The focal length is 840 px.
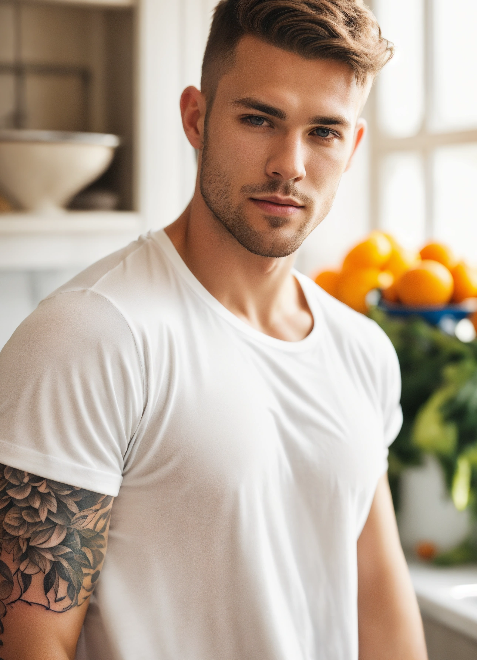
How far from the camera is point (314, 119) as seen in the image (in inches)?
37.4

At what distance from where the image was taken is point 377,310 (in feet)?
5.66

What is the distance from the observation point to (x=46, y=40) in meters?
1.98

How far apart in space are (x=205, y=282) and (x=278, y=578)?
36 centimetres

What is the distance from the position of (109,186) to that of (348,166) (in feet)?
3.61

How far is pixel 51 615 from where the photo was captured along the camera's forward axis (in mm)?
813

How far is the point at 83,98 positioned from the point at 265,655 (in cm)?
148

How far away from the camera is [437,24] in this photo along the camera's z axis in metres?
2.15

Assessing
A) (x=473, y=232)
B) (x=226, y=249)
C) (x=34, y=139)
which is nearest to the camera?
(x=226, y=249)

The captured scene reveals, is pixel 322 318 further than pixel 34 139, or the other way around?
pixel 34 139

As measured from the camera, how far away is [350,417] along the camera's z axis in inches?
40.8

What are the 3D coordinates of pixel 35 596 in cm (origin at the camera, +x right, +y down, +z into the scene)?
(-19, 25, 81)

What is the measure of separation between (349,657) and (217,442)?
36 centimetres

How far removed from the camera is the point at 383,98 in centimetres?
222

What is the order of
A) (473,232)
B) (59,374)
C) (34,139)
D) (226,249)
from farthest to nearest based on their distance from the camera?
(473,232) → (34,139) → (226,249) → (59,374)

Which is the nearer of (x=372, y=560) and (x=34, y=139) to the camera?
(x=372, y=560)

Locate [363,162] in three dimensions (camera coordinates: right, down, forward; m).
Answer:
(0.33, -0.45, 2.23)

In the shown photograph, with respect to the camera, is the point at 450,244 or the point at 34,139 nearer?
the point at 34,139

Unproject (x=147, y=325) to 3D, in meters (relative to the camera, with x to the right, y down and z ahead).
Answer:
(-0.09, -0.01, 0.89)

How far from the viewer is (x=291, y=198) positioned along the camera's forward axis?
95cm

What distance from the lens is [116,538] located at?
0.89m

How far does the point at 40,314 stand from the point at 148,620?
35 centimetres

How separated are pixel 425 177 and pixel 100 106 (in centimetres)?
85
